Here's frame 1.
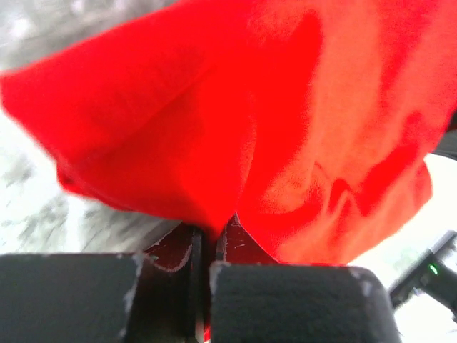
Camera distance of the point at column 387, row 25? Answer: 0.167 metres
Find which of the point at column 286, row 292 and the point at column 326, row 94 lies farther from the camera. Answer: the point at column 326, row 94
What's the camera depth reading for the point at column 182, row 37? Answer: 0.105 metres
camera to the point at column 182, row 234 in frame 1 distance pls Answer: 0.095 metres
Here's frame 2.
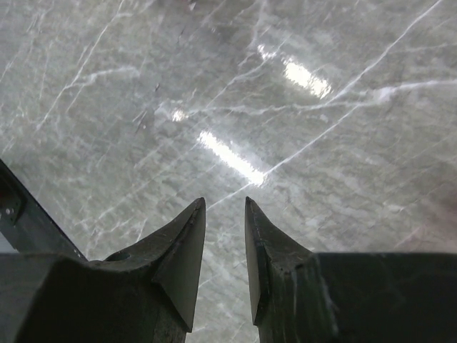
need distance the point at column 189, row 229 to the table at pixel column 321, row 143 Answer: 0.211 metres
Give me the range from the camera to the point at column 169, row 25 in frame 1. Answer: 0.102 metres
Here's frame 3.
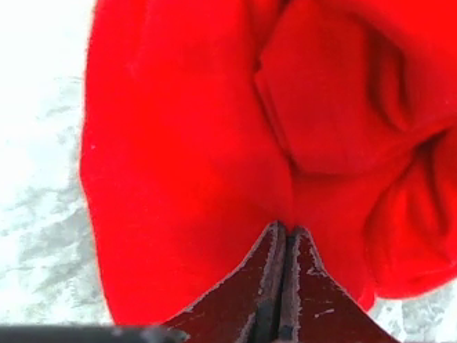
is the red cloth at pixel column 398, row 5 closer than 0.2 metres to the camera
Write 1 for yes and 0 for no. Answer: 1
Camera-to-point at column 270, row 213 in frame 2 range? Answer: 0.311 metres
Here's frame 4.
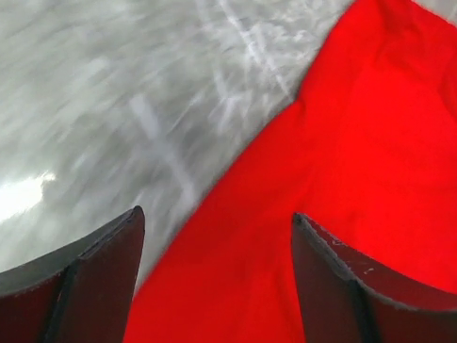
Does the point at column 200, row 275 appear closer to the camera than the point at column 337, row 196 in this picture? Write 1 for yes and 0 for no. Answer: 1
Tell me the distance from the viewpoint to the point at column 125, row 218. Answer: 0.133 metres
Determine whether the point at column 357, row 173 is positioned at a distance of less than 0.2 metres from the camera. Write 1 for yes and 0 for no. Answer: 0
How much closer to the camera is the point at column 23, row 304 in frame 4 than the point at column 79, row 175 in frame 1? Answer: 0.041 metres
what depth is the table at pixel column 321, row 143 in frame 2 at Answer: 0.279 metres
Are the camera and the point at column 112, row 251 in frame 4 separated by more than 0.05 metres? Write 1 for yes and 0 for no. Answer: 1
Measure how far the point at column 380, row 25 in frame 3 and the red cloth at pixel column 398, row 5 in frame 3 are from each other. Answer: 0.006 metres
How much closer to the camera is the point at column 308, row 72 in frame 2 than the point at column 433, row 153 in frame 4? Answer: 0.071 metres
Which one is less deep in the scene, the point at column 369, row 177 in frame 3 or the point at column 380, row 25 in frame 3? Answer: the point at column 380, row 25 in frame 3
